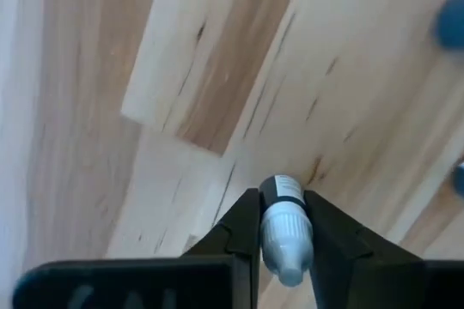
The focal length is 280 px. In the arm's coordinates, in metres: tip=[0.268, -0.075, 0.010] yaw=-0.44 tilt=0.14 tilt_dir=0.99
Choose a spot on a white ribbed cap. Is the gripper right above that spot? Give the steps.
White ribbed cap: at (287, 245)
Going straight down, the gripper lands at: (287, 205)
Error right in the image ≈ -0.004 m
Error up in the image ≈ 0.001 m
Image right, in the arm's axes = (cos(yaw), sin(yaw)) = (cos(-0.44), sin(-0.44)) = (0.905, -0.426)
Image up, in the arm's axes = (-sin(yaw), cos(yaw)) = (0.426, 0.905)
Move = error right × image right + error up × image up = -0.004 × (0.905, -0.426) + 0.001 × (0.426, 0.905) = (-0.003, 0.003) m
New position = tip + move = (0.268, -0.075) + (-0.003, 0.003) = (0.265, -0.072) m
Length of the move = √((-0.003)² + 0.003²) = 0.004 m
Lined up (within 0.02 m)? 0.004 < 0.02, so yes
